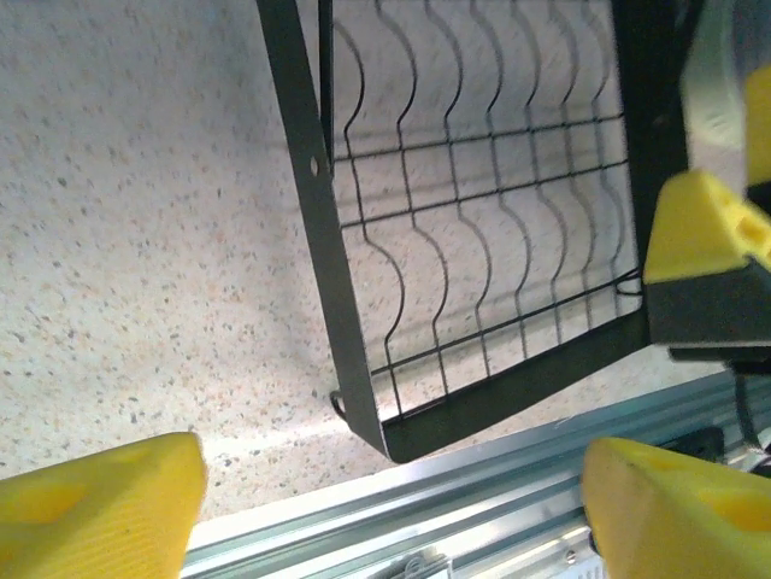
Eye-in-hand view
* **fingertips to the rack at x=477, y=228 along approach axis:** 258 mm.
* **side shift to align with the rack at x=477, y=228:** Right: 61 mm.
